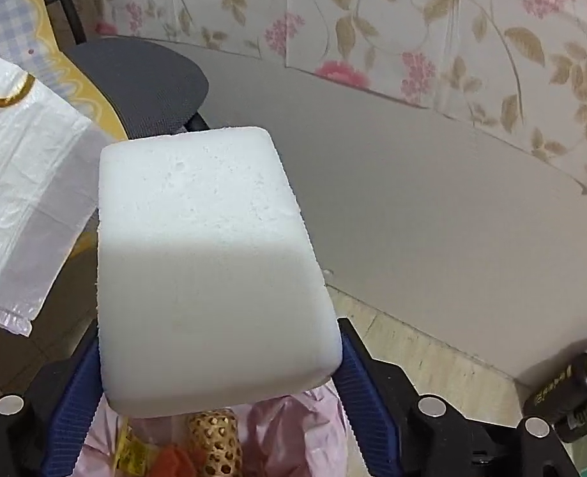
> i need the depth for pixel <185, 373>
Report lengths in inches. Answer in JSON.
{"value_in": 3.7}
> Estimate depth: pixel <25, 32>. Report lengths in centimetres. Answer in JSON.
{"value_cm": 42.9}
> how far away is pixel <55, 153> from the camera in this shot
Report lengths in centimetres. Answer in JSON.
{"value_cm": 15.3}
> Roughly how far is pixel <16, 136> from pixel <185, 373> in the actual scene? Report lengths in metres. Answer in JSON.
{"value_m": 0.133}
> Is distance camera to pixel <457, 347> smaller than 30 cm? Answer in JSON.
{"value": false}
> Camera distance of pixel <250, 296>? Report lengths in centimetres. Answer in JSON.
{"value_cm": 11.0}
